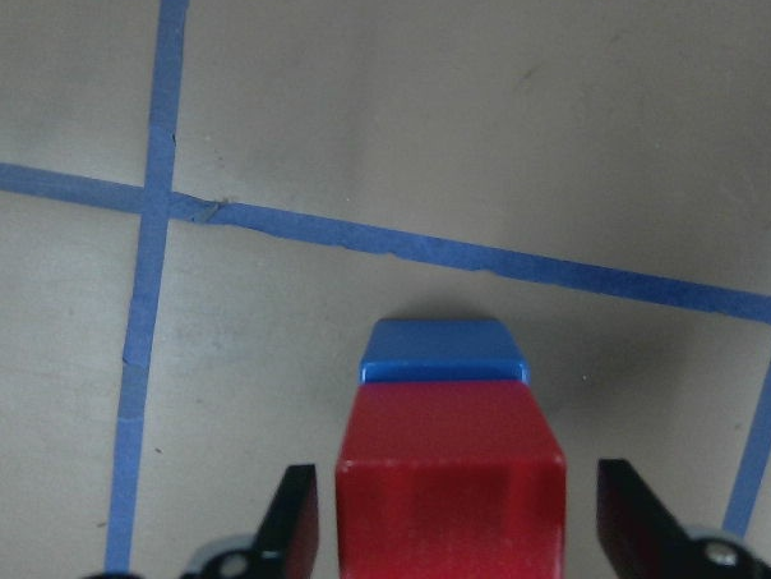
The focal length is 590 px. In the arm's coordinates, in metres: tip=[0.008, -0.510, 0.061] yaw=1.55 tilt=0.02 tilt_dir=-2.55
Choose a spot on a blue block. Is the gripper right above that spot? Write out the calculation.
Blue block: pixel (444, 352)
Going straight down, the gripper lands at: (454, 486)
Error right in the picture ≈ -0.001 m
Error up in the picture ≈ 0.031 m
Picture right, in the arm's axes = (cos(yaw), sin(yaw)) = (cos(1.55), sin(1.55)) = (0.021, 1.000)
Picture up, in the arm's axes = (-sin(yaw), cos(yaw)) = (-1.000, 0.021)
Move = error right × picture right + error up × picture up = -0.001 × (0.021, 1.000) + 0.031 × (-1.000, 0.021) = (-0.031, 0.000) m
Target = tip + move = (0.008, -0.510) + (-0.031, 0.000) = (-0.023, -0.510) m
Distance to move = √((-0.031)² + 0.000²) = 0.031 m
Lined up (within 0.02 m)? 0.031 ≥ 0.02, so no
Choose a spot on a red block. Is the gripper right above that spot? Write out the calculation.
Red block: pixel (449, 476)
Going straight down, the gripper lands at: (454, 486)
Error right in the picture ≈ -0.002 m
Error up in the picture ≈ 0.016 m
Picture right, in the arm's axes = (cos(yaw), sin(yaw)) = (cos(1.55), sin(1.55)) = (0.021, 1.000)
Picture up, in the arm's axes = (-sin(yaw), cos(yaw)) = (-1.000, 0.021)
Move = error right × picture right + error up × picture up = -0.002 × (0.021, 1.000) + 0.016 × (-1.000, 0.021) = (-0.016, -0.002) m
Target = tip + move = (0.008, -0.510) + (-0.016, -0.002) = (-0.008, -0.512) m
Distance to move = √((-0.016)² + (-0.002)²) = 0.016 m
Lined up (within 0.02 m)? 0.016 < 0.02, so yes
